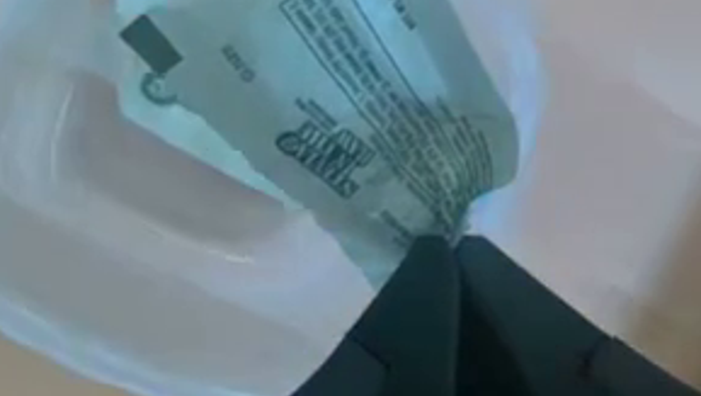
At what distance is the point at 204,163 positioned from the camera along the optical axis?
179mm

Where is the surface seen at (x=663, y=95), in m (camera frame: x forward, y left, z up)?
(0.211, -0.085, 0.028)

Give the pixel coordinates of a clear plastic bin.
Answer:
(1,249)

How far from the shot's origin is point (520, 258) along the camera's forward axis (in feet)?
0.68

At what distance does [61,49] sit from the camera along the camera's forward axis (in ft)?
0.55

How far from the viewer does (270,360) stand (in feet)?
0.63

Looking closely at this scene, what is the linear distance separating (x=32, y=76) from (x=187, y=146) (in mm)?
35

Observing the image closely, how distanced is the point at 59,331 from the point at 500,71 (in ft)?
0.39

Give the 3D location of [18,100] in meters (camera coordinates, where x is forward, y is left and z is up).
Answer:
(0.166, 0.070, 0.020)

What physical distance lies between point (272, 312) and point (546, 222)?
0.07 metres

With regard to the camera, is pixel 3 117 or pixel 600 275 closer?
pixel 3 117

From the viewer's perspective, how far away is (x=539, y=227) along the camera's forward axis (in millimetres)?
207

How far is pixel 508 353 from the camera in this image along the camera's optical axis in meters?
0.07

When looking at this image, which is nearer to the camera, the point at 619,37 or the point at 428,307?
the point at 428,307

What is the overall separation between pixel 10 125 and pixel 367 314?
0.12 meters

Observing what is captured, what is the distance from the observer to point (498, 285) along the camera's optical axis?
90mm

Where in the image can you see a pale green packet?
[340,64]

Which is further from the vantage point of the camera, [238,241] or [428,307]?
[238,241]

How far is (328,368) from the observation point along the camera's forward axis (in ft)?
0.23
